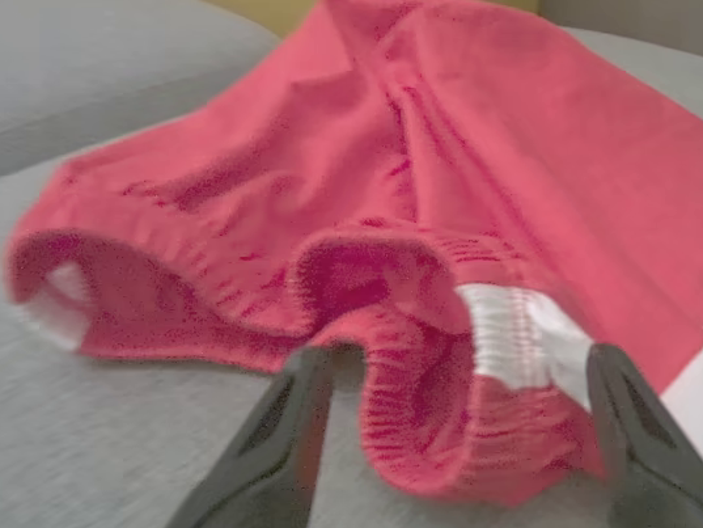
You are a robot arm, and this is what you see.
Question: Check which of the surface at (50, 452) and the surface at (1, 301) is farther from the camera. Tell me briefly.
Answer: the surface at (1, 301)

Question: Tell me how far into the scene the surface at (385, 404) sits, measured from the camera. Use m. Tell me briefly.
Answer: About 0.163 m.

Question: How distant is the surface at (385, 404) from the surface at (559, 406), in m? Tell me briefly.
Answer: Close to 0.046 m.

Question: Can you see whether the surface at (576, 7) or the surface at (274, 418) is farther from the camera? Tell me briefly.
Answer: The surface at (576, 7) is more distant.

Question: What distance separates the surface at (525, 186) from the camera, in m? Tell me briefly.
Answer: It's roughly 0.208 m from the lens.

Question: Give me the range from the camera to the surface at (559, 406). Use m. Tell me briefly.
Answer: Around 0.137 m.

Question: Checking: how far is the surface at (274, 418) from the surface at (50, 452), in m? Tell me briefly.
Answer: About 0.105 m, straight-line.

Question: What's the length of the vector from the surface at (525, 186) to the surface at (1, 301), in m? Tell me briefly.
Answer: 0.179 m or so.

